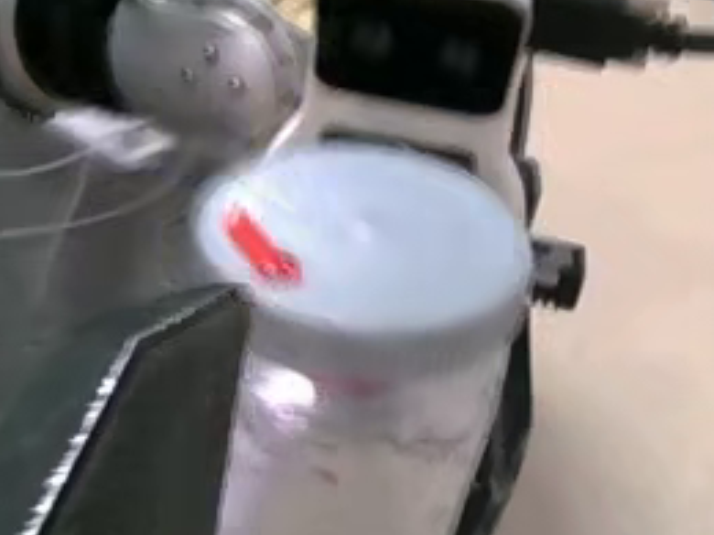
Prompt: Report the depth value at the point at (x=223, y=234). Reply in plain English.
Response: From the viewpoint of this photo, the point at (x=223, y=234) is 17.2 cm away.

Prompt: I need the depth offset of the point at (x=465, y=484) relative to the point at (x=317, y=407), please. Reply in plain English.
Response: With the point at (x=317, y=407) set to zero depth, the point at (x=465, y=484) sits at 3.3 cm.

Prompt: Of the point at (x=396, y=264) and the point at (x=330, y=42), which lies nearer to the camera? Reply in plain English.
Response: Looking at the point at (x=396, y=264) and the point at (x=330, y=42), the camera sits closer to the point at (x=396, y=264).

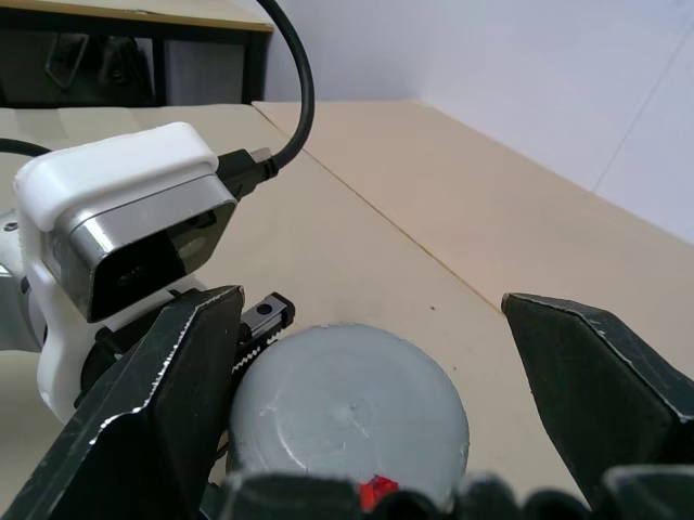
Prompt: Report the depth value at the point at (x=296, y=342). Reply in plain English.
Response: From the viewpoint of this photo, the point at (x=296, y=342) is 9.5 cm away.

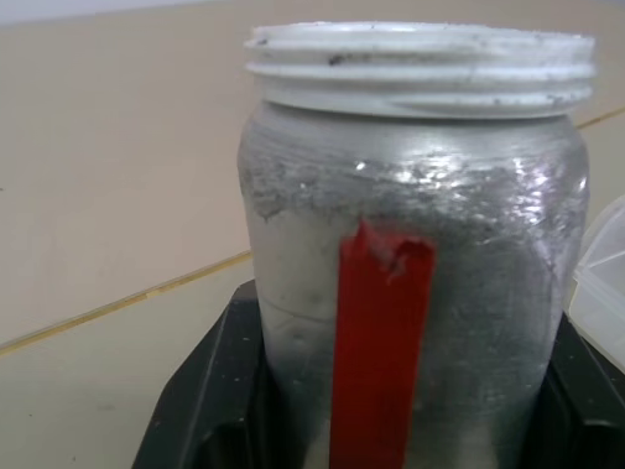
Prompt: Report the depth value at the point at (x=568, y=371). Reply in plain English.
Response: From the viewpoint of this photo, the point at (x=568, y=371) is 6.2 cm away.

